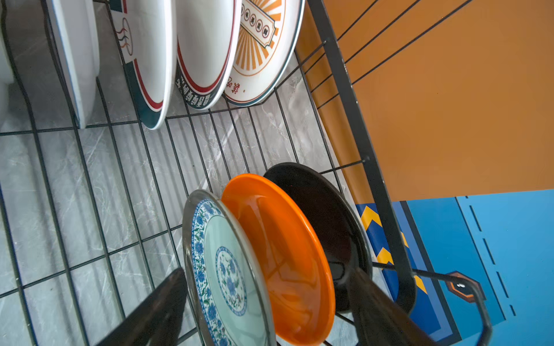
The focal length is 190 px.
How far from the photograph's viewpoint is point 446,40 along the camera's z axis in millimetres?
229

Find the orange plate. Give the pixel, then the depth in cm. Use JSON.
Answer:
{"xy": [278, 239], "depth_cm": 16.3}

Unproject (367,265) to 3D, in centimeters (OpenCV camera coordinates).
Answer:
(7.7, 7.3, 15.5)

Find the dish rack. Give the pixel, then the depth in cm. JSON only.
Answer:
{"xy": [353, 120], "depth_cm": 18.7}

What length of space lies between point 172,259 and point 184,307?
177 millimetres

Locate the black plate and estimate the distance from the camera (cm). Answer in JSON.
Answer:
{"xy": [324, 215], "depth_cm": 17.3}

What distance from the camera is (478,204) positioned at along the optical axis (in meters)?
0.25

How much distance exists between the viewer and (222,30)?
0.17 meters

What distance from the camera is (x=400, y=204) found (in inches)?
13.16

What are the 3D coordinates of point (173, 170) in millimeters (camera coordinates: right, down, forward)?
(-119, 4, 238)

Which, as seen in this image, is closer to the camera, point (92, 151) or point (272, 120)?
point (92, 151)

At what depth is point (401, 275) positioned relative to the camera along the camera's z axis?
17.4 centimetres

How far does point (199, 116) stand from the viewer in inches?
10.49

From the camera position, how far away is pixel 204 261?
0.673ft

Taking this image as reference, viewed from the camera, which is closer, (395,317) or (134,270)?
(395,317)

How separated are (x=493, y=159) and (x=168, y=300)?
0.34 metres

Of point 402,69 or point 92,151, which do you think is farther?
point 402,69

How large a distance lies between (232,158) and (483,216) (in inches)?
13.34

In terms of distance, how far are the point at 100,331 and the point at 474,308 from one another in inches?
18.95

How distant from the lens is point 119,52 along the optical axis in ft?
0.77
